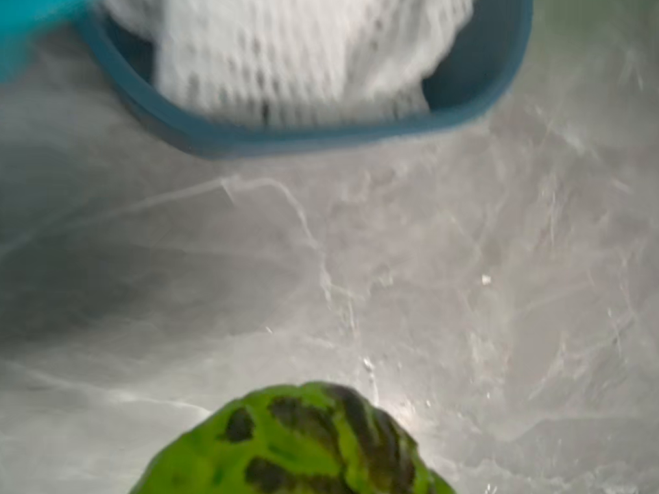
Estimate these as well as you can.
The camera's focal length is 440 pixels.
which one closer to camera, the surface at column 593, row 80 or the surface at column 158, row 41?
The surface at column 158, row 41
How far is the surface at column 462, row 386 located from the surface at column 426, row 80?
About 15.0 centimetres
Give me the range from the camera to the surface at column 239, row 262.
About 19.6 centimetres
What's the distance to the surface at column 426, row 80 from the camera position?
About 20.2 centimetres
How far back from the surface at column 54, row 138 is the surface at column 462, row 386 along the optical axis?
About 6.7 centimetres
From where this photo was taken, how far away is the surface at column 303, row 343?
About 20.5 centimetres
